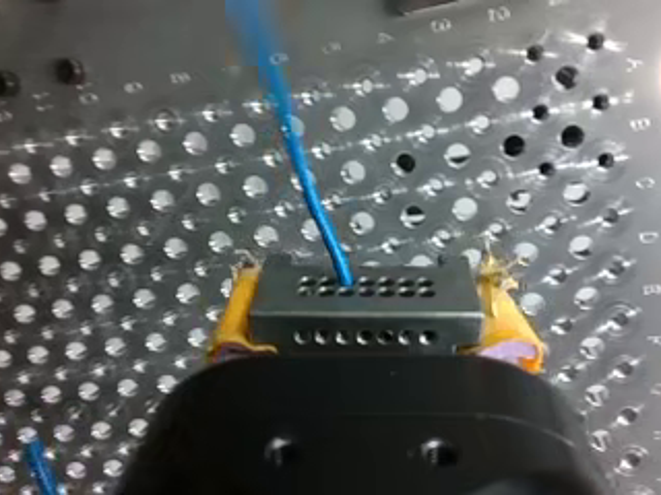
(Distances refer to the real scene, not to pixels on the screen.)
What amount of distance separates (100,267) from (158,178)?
49mm

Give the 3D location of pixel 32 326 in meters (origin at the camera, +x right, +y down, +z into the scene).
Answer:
(-0.135, 0.036, 0.288)

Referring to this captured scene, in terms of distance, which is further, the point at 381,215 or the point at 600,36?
the point at 381,215

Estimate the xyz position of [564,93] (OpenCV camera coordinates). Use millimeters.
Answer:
(82, -54, 215)

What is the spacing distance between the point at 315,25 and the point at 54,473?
24.4cm

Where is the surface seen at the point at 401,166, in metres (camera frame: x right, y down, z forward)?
(0.027, -0.031, 0.236)

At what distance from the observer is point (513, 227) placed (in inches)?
9.07

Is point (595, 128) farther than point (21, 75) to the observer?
No

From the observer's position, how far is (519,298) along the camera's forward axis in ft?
0.778

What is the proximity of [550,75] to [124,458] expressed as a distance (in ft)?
0.821

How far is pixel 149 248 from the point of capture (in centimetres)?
26.5

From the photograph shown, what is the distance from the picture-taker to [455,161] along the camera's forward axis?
229 millimetres

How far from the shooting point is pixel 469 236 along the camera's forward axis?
23.5 cm

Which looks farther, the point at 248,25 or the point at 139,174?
the point at 139,174

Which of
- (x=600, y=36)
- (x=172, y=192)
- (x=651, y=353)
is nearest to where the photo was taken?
(x=600, y=36)

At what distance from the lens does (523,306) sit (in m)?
0.237

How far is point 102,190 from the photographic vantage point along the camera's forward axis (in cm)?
26.3

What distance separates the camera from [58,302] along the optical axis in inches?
11.11

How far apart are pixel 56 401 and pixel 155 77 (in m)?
0.159

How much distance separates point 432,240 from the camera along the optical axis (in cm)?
23.9

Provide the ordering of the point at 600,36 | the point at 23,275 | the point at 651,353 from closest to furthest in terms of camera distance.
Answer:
1. the point at 600,36
2. the point at 651,353
3. the point at 23,275

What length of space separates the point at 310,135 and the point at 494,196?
2.91 inches

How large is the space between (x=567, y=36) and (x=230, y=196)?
13.9 cm
